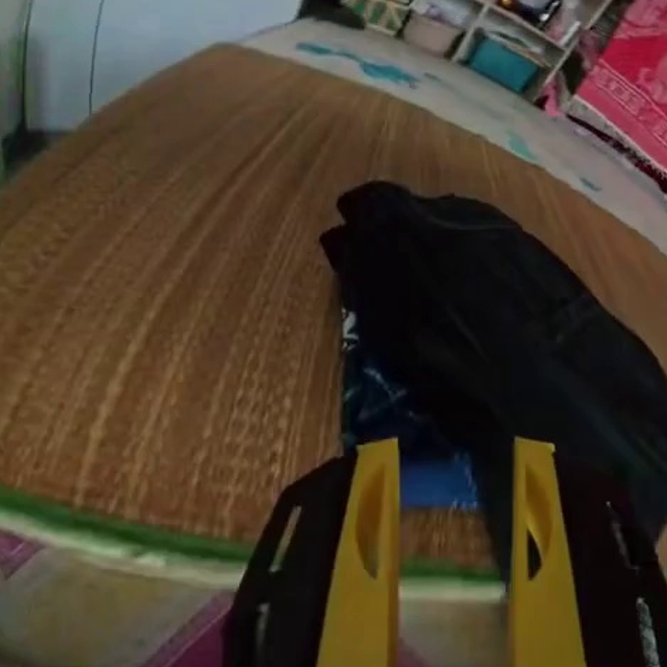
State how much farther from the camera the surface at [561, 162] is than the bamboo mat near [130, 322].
35.3 in
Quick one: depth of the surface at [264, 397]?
15.5 in
